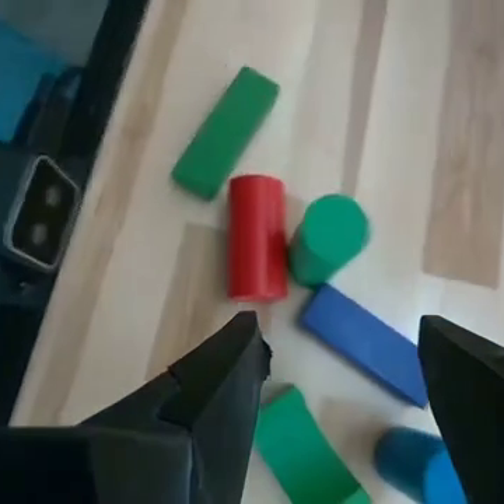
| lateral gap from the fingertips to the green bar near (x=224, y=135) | 0.052 m to the left. |
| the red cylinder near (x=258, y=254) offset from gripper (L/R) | 0.031 m to the left. |
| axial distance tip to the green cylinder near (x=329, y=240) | 0.081 m. |
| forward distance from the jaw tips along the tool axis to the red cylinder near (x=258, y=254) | 0.105 m. |
